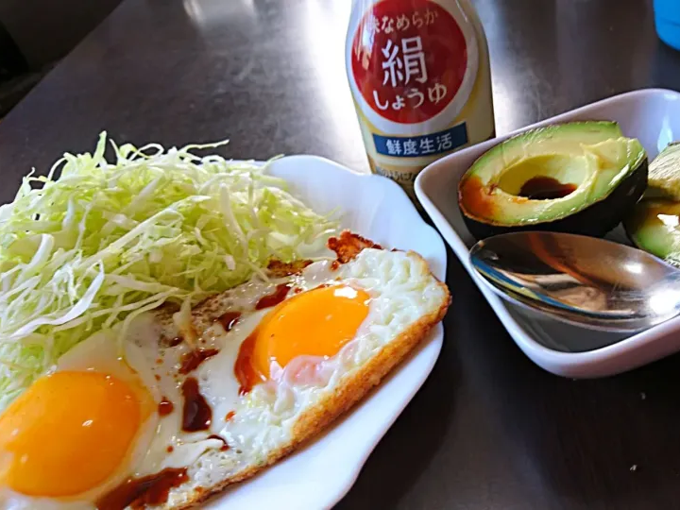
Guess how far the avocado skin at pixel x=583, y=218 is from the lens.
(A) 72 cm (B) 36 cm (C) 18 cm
(B)
